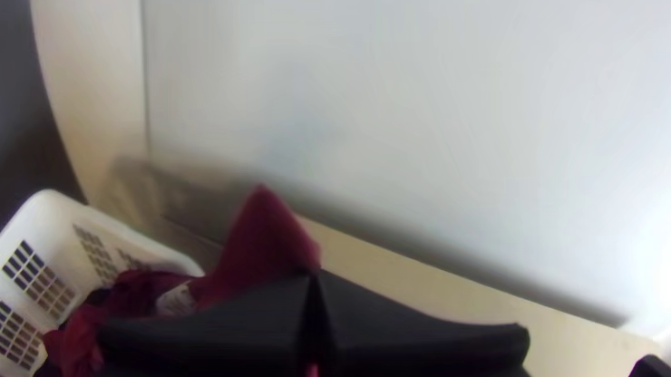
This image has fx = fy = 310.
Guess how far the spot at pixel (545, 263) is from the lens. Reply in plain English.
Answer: From the look of it, the spot at pixel (545, 263) is 55.0 cm from the camera.
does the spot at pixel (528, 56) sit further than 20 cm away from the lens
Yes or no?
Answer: Yes
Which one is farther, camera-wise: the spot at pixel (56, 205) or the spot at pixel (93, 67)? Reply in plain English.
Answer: Between the spot at pixel (56, 205) and the spot at pixel (93, 67), the greater distance from the camera belongs to the spot at pixel (93, 67).
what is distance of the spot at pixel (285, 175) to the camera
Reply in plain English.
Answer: Seen from the camera, the spot at pixel (285, 175) lies at a depth of 59.5 cm.
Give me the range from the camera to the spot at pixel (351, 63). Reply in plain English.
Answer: From the viewpoint of this photo, the spot at pixel (351, 63) is 42.5 cm away.
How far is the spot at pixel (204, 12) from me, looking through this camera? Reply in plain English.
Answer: The camera sees the spot at pixel (204, 12) at a depth of 41.9 cm.
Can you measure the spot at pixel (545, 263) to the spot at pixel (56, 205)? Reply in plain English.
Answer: The distance separating the spot at pixel (545, 263) and the spot at pixel (56, 205) is roughly 95.9 cm.
